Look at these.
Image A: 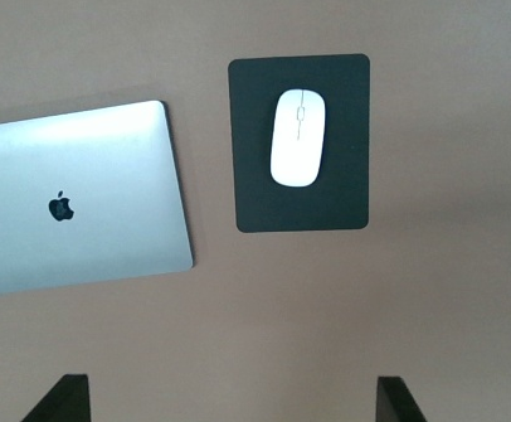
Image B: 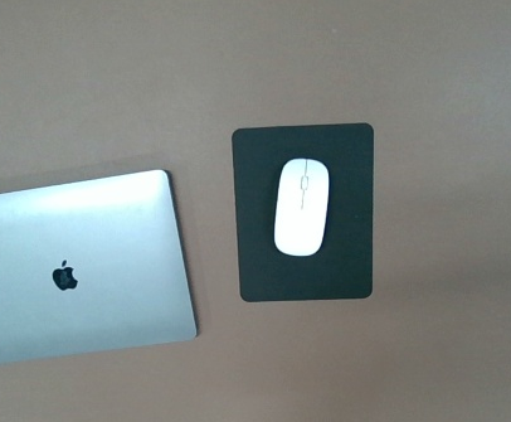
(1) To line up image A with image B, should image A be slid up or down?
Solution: down
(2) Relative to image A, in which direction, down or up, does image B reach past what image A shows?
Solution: up
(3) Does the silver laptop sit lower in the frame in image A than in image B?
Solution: no
